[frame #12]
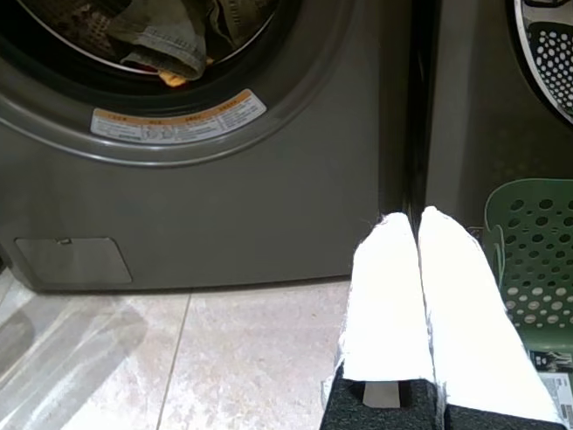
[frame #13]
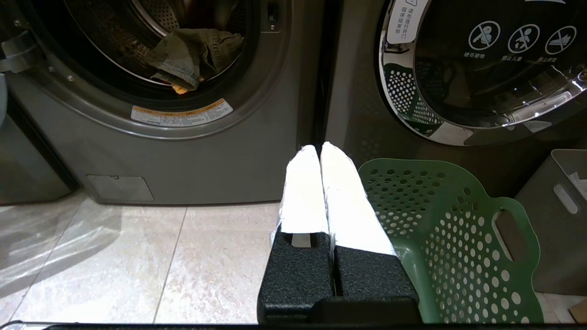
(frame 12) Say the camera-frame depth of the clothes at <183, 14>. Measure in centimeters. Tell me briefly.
82.1 centimeters or so.
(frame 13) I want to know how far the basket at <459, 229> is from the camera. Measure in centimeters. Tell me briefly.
Somewhere near 67.3 centimeters.
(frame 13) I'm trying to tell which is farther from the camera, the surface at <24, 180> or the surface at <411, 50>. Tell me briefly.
the surface at <24, 180>
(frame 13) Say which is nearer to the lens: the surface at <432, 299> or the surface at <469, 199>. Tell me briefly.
Looks like the surface at <469, 199>.
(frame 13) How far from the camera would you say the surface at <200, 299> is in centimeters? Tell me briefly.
About 74.4 centimeters.
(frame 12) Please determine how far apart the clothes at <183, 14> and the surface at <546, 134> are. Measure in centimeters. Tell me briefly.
approx 52.6 centimeters
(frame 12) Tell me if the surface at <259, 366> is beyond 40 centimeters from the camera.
yes
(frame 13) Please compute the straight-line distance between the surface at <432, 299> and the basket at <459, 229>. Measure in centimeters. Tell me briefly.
Just about 21.9 centimeters.
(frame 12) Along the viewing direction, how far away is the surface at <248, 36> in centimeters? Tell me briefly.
83.9 centimeters.
